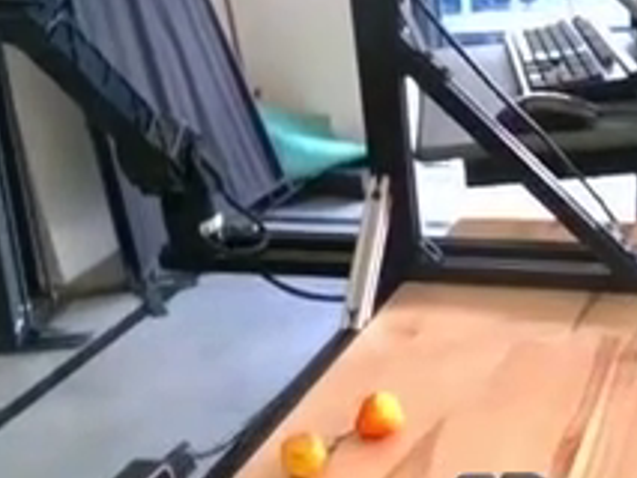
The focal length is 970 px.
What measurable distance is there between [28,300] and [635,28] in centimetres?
229.0

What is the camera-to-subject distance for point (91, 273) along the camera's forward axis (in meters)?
3.470

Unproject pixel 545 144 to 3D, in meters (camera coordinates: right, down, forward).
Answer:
(0.242, -0.099, 1.018)

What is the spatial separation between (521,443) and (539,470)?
0.037 meters

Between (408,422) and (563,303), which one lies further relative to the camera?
(563,303)

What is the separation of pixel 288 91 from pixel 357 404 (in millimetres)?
3392

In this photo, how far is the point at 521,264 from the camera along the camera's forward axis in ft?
3.043

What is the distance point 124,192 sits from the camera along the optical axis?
3.241m

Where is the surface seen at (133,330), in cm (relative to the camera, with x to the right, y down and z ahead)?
(-56.3, 28.7, 304.5)

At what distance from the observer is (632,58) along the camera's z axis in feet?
4.400

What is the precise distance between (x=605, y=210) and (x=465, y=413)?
0.437 meters

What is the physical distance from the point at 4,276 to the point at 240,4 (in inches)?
61.71

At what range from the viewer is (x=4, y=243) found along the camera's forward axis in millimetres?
3037

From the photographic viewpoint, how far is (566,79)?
4.150ft

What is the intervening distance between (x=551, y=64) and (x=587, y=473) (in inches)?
33.43

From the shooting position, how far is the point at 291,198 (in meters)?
3.915

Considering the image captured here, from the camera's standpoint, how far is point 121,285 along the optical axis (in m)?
3.425

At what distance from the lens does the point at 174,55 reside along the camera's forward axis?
340.4cm

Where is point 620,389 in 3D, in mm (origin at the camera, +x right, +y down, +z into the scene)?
(231, 115, 711)
